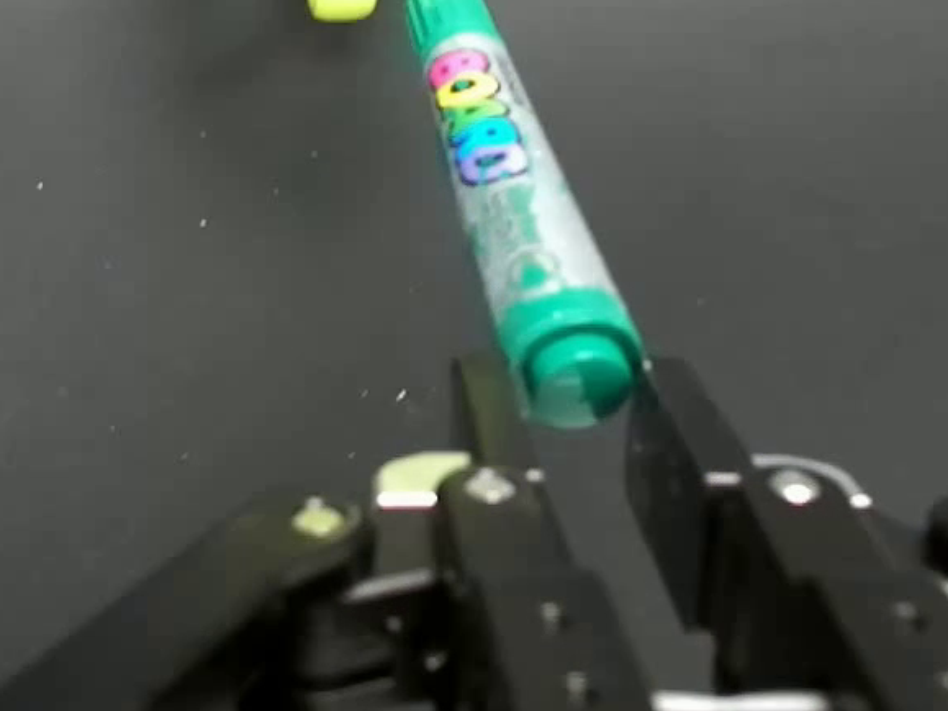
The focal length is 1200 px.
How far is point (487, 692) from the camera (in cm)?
9.5
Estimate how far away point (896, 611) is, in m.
0.10
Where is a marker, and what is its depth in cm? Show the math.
Location: (513, 182)
Endpoints: (461, 216), (564, 174)
Span in pixels = √((564 - 461)² + (216 - 174)²) = 111 px
Actual span ≈ 1.8 cm
Distance = focal length × actual span / span in pixels = 1200 × 1.8 / 111 = 19.5 cm
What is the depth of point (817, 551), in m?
0.12
